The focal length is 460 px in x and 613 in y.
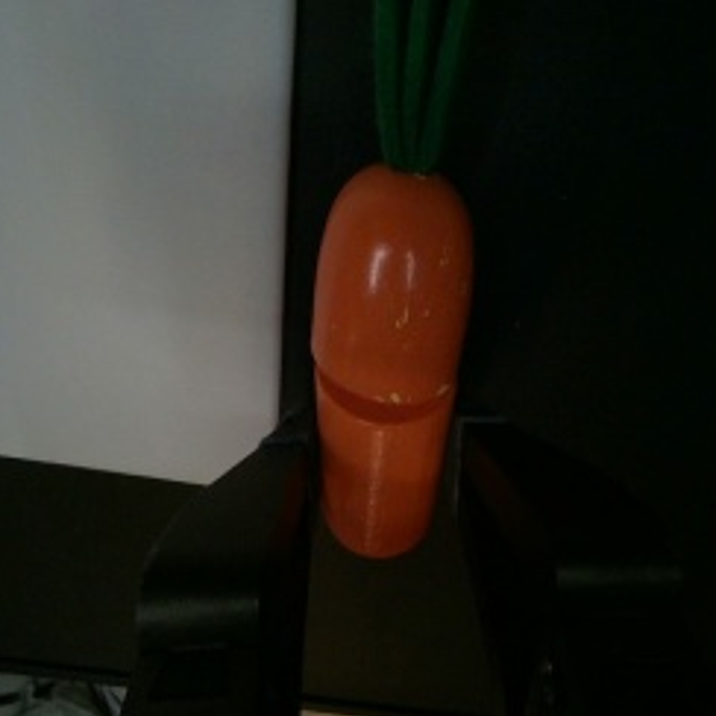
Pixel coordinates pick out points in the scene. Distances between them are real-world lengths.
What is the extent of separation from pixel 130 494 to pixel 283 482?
0.330 ft

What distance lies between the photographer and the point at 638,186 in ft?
0.391

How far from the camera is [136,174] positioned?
12.1 centimetres

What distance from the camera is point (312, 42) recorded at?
0.108 metres

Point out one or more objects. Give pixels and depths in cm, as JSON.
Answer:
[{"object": "black table", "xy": [611, 253], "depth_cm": 12.6}]

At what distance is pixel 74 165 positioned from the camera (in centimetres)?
12.1

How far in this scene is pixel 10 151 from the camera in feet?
0.396

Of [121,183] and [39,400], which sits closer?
[121,183]

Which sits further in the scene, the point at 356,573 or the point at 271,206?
the point at 356,573

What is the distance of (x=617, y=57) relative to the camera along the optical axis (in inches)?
4.26

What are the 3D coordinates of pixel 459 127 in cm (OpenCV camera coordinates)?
(2.5, -4.3, 11.6)

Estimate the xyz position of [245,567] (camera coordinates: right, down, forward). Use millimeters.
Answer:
(-18, 25, 72)

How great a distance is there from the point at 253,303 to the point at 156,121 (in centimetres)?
4.3

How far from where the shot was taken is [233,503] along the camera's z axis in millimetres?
86

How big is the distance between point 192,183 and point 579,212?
0.338 feet

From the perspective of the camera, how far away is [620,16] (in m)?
0.105

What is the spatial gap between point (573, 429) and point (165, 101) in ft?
0.457

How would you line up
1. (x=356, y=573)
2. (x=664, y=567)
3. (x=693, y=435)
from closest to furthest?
(x=664, y=567) → (x=693, y=435) → (x=356, y=573)
